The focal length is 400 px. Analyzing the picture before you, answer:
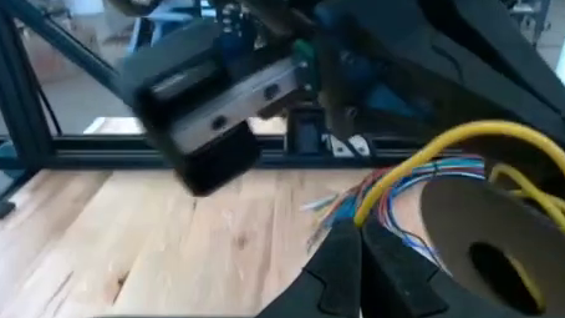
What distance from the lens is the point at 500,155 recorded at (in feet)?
0.34

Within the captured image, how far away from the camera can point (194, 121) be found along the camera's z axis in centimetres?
13.0

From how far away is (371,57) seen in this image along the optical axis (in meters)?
0.12

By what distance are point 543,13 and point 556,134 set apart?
4.49 meters

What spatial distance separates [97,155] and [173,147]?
0.48 meters

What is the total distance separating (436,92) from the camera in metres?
0.11

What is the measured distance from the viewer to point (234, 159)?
0.15 metres

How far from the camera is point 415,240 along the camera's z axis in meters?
0.40

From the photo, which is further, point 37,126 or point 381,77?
point 37,126

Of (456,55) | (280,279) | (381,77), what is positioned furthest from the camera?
(280,279)

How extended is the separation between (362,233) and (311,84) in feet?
0.20

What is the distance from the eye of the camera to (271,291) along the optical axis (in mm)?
355

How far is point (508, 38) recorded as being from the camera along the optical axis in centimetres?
10.2

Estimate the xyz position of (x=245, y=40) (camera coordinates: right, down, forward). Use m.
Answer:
(-0.012, -0.038, 0.135)

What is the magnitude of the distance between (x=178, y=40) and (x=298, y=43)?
37mm

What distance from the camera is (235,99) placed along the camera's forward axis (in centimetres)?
13.2

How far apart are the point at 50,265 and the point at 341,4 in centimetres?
39.3

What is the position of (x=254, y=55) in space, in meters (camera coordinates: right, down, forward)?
(-0.009, -0.034, 0.136)

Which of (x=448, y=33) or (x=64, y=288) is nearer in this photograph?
(x=448, y=33)

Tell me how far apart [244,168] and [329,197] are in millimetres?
340

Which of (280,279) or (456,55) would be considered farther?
(280,279)

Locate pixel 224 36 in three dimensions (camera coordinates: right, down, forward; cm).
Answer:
(-1.8, -3.9, 13.1)

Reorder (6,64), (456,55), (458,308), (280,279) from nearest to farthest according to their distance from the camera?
(458,308), (456,55), (280,279), (6,64)
